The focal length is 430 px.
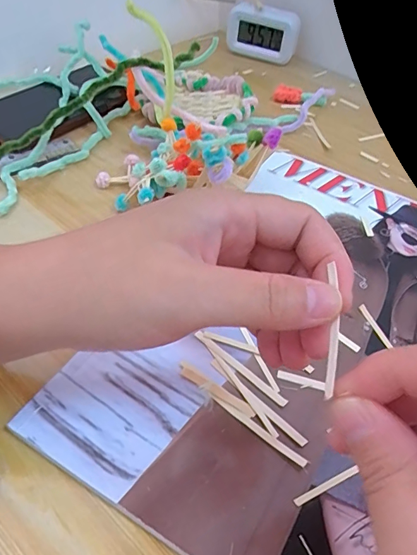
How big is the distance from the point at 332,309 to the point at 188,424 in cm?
10.9

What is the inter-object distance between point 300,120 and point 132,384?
13.03 inches

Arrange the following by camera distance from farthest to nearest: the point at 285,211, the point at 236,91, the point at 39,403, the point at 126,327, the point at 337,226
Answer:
the point at 236,91, the point at 337,226, the point at 39,403, the point at 285,211, the point at 126,327

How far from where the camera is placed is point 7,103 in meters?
0.434

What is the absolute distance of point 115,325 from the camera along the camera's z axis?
5.81 inches

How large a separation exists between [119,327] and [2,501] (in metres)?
0.119

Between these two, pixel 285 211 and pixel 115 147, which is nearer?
pixel 285 211

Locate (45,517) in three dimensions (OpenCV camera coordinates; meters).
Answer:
(-0.075, 0.110, 0.194)

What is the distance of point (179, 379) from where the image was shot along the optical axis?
0.791ft

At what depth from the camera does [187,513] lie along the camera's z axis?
192mm

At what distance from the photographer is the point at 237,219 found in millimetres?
166

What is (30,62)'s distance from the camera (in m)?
0.470

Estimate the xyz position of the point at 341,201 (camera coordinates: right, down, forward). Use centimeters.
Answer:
(11.2, -6.4, 36.8)

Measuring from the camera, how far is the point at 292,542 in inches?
7.45

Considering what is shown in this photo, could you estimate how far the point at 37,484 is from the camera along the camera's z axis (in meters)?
0.202

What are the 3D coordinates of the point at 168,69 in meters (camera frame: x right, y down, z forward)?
(-0.031, -0.160, 0.340)

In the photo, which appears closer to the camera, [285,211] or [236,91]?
[285,211]

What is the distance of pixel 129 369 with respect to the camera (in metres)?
0.241

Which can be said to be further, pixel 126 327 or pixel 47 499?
pixel 47 499

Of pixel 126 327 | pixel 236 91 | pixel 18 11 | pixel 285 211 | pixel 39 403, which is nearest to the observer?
pixel 126 327

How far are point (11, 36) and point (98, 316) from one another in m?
0.378

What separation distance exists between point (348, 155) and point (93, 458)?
1.180ft
